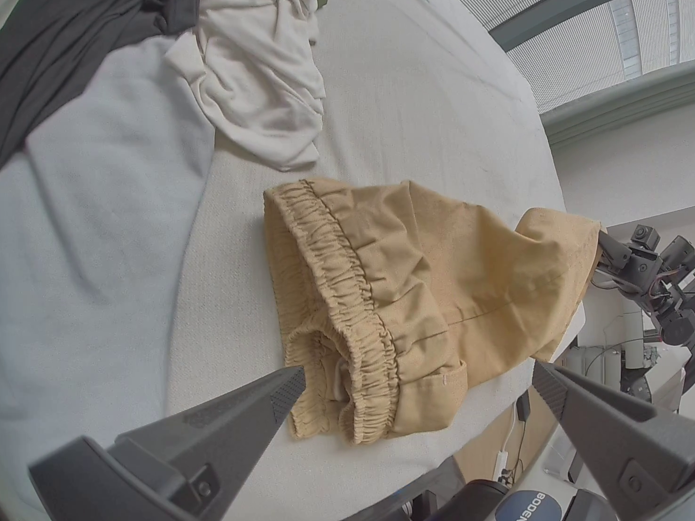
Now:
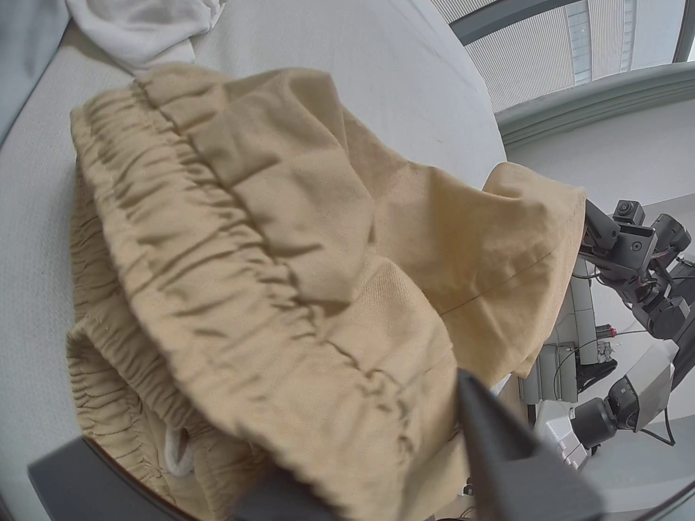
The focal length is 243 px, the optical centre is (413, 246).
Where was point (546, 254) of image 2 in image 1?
[556, 276]
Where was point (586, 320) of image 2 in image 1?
[633, 323]
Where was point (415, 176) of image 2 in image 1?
[467, 213]
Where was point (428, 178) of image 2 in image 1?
[477, 215]
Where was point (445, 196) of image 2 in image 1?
[489, 231]
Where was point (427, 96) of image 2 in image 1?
[474, 129]
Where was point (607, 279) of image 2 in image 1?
[623, 291]
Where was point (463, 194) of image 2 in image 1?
[502, 232]
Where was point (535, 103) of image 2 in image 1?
[582, 102]
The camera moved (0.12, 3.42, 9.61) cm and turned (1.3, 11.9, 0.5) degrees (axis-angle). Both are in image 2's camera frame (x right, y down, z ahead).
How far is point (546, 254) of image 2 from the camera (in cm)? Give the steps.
Same point in image 1: (556, 276)
Lens distortion: too large to triangulate
Depth by eye ≈ 15.7 cm
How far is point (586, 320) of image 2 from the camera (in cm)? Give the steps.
Same point in image 1: (633, 323)
Lens distortion: too large to triangulate
Depth by eye ≈ 192.5 cm
